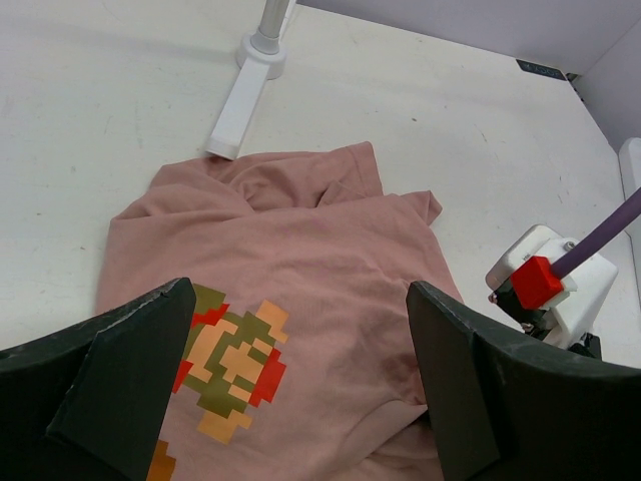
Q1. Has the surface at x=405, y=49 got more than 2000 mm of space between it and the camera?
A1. no

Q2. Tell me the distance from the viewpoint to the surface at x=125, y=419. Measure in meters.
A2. 0.100 m

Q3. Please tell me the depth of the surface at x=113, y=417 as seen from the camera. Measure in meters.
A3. 0.093 m

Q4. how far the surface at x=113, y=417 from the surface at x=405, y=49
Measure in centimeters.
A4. 65.9 cm

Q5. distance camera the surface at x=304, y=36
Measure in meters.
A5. 0.555 m

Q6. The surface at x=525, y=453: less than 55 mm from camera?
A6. no

